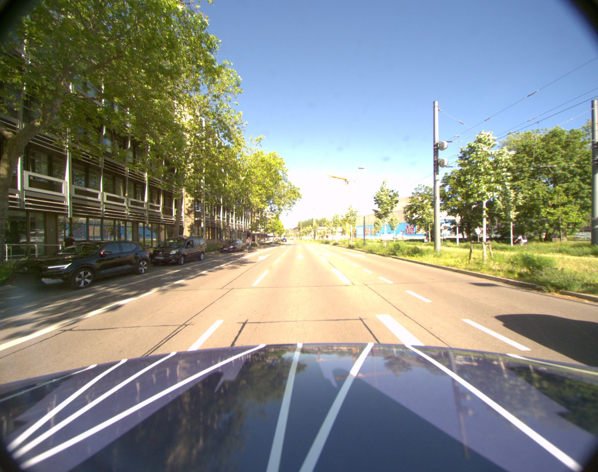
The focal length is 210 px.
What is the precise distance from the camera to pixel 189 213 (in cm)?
2936

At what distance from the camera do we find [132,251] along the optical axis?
32.5 feet

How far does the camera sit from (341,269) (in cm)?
1049

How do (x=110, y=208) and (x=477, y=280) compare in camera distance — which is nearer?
(x=477, y=280)

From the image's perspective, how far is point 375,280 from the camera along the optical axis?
25.6 ft

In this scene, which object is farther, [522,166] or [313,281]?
[522,166]

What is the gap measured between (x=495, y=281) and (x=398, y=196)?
1211 centimetres

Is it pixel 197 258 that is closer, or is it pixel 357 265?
pixel 357 265

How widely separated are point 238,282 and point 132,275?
5.48 metres

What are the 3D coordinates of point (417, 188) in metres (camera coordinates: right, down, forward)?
(28.55, -12.08, 50.91)

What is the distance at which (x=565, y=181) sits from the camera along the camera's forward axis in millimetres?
28352

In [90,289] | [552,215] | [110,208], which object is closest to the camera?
[90,289]

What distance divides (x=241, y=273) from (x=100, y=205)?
51.3 feet

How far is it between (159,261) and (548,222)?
45749 mm

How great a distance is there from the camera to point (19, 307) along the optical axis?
574 cm

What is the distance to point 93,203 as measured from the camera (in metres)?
17.5

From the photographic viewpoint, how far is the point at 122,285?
825 cm

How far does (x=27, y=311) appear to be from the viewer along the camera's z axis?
18.1ft

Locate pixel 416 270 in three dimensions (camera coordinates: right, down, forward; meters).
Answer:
(5.28, 1.44, 9.51)

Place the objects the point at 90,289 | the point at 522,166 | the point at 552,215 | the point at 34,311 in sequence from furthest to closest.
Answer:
1. the point at 522,166
2. the point at 552,215
3. the point at 90,289
4. the point at 34,311

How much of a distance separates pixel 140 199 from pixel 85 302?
24.6 m

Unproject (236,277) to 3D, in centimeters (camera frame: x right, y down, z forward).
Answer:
(-279, 170, 915)

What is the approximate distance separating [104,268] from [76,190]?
1400cm
